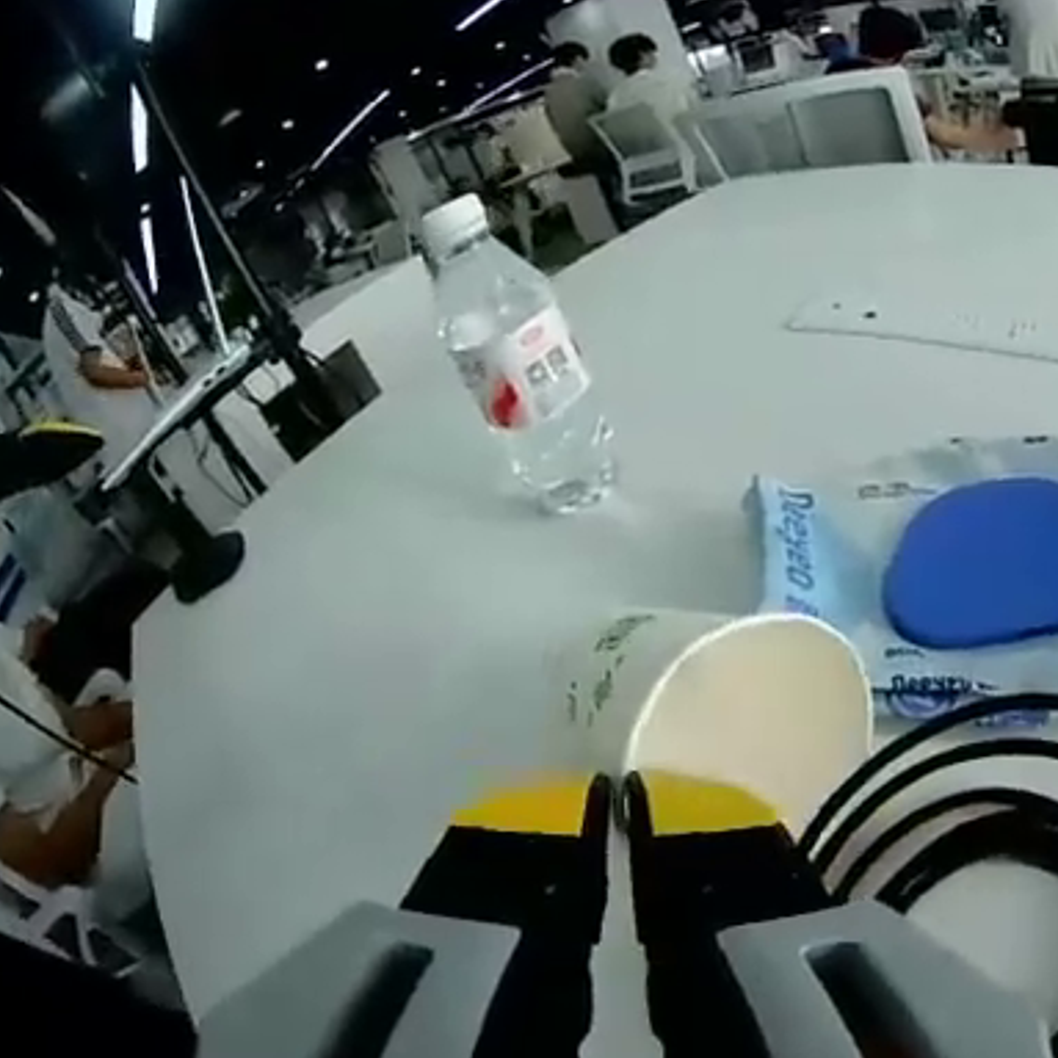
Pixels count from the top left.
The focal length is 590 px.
need width of the bottle
Report lengths in cm. Number only. 5.6
How far do you reckon the bottle at (504,327) is from the white strip at (379,98), in cm? Number only. 609.2
Camera-to-bottle range, in cm? Number only. 26.4
In terms of distance to the camera, which is greater: the paper cup or the white strip at (379,98)? white strip
